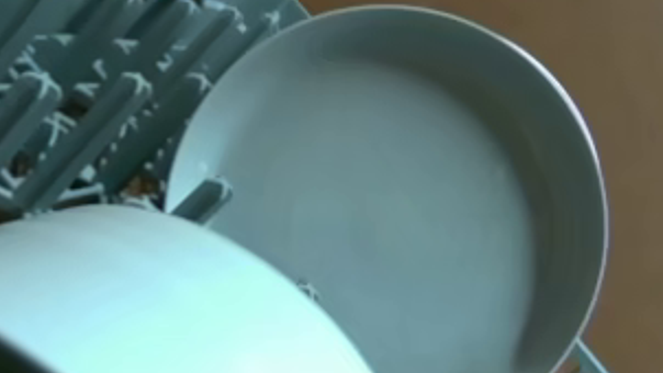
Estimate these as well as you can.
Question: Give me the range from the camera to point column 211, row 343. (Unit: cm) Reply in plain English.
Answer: The distance between the lens and point column 211, row 343 is 8.9cm.

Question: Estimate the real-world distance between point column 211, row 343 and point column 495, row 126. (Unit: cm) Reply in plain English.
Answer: distance from point column 211, row 343 to point column 495, row 126 is roughly 23.7cm

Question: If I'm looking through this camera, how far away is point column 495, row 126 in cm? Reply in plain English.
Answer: The distance from the camera to point column 495, row 126 comes out to 30.6cm.

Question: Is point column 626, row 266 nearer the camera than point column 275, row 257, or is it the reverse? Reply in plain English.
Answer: In the depth comparison of point column 626, row 266 and point column 275, row 257, the closer one is point column 275, row 257.

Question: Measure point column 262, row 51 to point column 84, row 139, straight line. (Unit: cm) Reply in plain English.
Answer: Measured point to point, point column 262, row 51 and point column 84, row 139 are 9.0cm apart.

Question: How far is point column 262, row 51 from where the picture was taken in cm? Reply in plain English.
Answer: Point column 262, row 51 sits 30.4cm from the camera.

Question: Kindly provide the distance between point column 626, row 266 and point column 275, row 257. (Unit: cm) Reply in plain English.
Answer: Straight-line distance, point column 626, row 266 to point column 275, row 257: 56.2cm.

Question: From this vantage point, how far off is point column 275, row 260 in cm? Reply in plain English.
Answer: In camera coordinates, point column 275, row 260 has a depth of 31.2cm.

